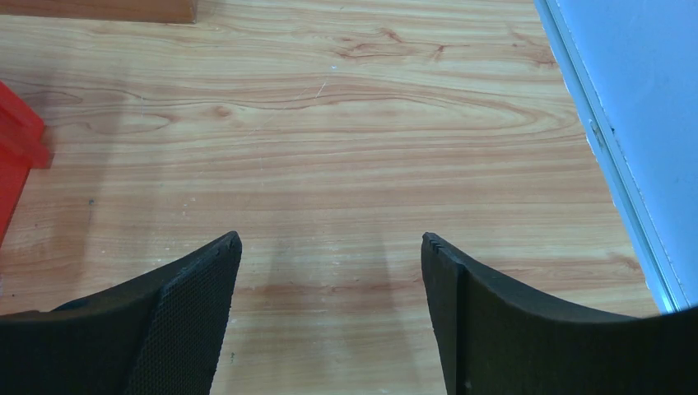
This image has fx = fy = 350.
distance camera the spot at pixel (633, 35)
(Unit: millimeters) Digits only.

309

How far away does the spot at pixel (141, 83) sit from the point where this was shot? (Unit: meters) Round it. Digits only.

0.22

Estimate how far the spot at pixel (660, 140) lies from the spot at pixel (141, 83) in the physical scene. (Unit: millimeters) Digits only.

397

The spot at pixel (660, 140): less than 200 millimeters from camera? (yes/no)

no

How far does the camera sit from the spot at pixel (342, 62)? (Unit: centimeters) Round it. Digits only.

25

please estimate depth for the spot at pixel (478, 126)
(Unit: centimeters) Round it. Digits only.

25

